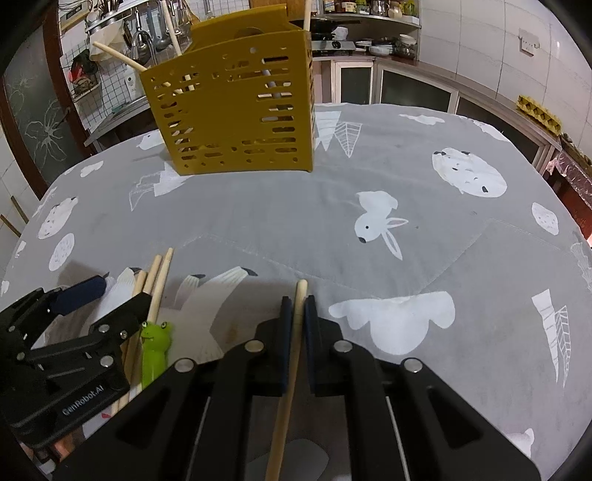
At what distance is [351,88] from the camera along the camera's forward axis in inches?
41.83

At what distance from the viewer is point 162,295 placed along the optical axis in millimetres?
135

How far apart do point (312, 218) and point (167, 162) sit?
0.207 metres

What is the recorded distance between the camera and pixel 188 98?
15.3 centimetres

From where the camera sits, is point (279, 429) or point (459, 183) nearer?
point (279, 429)

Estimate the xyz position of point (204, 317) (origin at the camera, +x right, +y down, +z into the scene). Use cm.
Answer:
(-5.6, 4.5, 12.4)

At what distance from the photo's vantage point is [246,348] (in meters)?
0.072

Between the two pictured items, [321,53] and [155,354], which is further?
[321,53]

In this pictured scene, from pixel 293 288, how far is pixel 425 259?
9.0cm

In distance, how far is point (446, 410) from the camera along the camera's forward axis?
4.0 centimetres

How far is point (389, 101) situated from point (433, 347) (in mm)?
1435

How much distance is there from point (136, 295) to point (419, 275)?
0.614 ft

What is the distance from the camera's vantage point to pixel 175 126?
17.6 centimetres

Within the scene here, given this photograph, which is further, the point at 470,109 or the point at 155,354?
the point at 470,109

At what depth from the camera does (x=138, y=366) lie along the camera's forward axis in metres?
0.101

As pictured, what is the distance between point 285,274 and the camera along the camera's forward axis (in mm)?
139

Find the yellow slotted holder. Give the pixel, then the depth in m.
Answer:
[237,111], 0.165 m

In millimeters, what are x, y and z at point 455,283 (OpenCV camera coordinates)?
(105, 27, 123)
